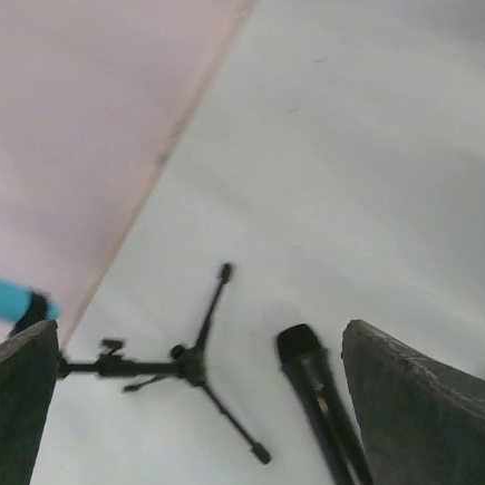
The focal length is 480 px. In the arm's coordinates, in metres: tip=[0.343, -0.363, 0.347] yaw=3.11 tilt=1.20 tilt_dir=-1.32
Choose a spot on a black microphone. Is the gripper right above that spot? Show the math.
Black microphone: pixel (302, 356)
Where the gripper would land: (432, 363)
Gap right in the picture ~ -0.101 m
Gap up in the picture ~ 0.009 m
Picture right, in the arm's axes = (cos(yaw), sin(yaw)) = (cos(3.11), sin(3.11)) = (-1.000, 0.032)
Picture up, in the arm's axes = (-sin(yaw), cos(yaw)) = (-0.032, -1.000)
Move = gap right * picture right + gap up * picture up = -0.101 * (-1.000, 0.032) + 0.009 * (-0.032, -1.000) = (0.101, -0.012) m
Target = tip + move = (0.343, -0.363) + (0.101, -0.012) = (0.444, -0.375) m
Length of the move = sqrt(0.101**2 + (-0.012)**2) = 0.102 m
Lined up (within 0.02 m)? 0.102 >= 0.02, so no
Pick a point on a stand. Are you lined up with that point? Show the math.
Stand: pixel (184, 368)
Where the gripper would land: (432, 363)
Gap right in the picture ~ -0.239 m
Gap up in the picture ~ 0.001 m
Picture right, in the arm's axes = (cos(yaw), sin(yaw)) = (cos(3.11), sin(3.11)) = (-1.000, 0.032)
Picture up, in the arm's axes = (-sin(yaw), cos(yaw)) = (-0.032, -1.000)
Move = gap right * picture right + gap up * picture up = -0.239 * (-1.000, 0.032) + 0.001 * (-0.032, -1.000) = (0.239, -0.009) m
Target = tip + move = (0.343, -0.363) + (0.239, -0.009) = (0.582, -0.372) m
Length of the move = sqrt(0.239**2 + (-0.009)**2) = 0.239 m
Lined up (within 0.02 m)? 0.239 >= 0.02, so no
